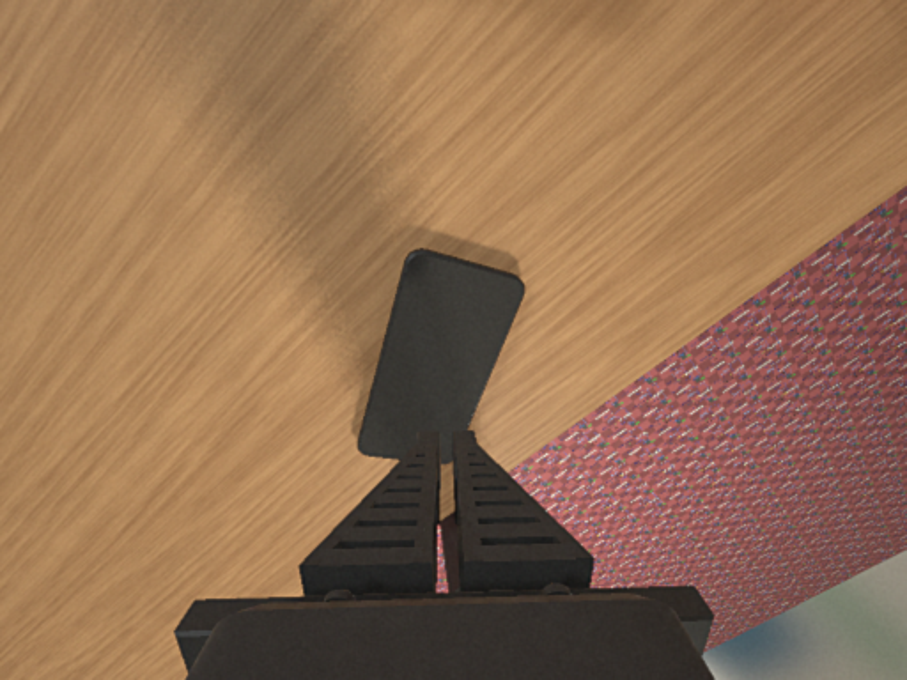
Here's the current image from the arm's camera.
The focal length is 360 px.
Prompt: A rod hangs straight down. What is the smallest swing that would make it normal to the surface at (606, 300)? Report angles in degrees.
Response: 0 deg.

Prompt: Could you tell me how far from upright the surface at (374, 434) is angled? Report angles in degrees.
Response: 90 deg.

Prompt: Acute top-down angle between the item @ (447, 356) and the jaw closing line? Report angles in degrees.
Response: 72 deg.

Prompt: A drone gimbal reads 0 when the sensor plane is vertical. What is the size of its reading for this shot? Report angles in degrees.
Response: 61 deg.

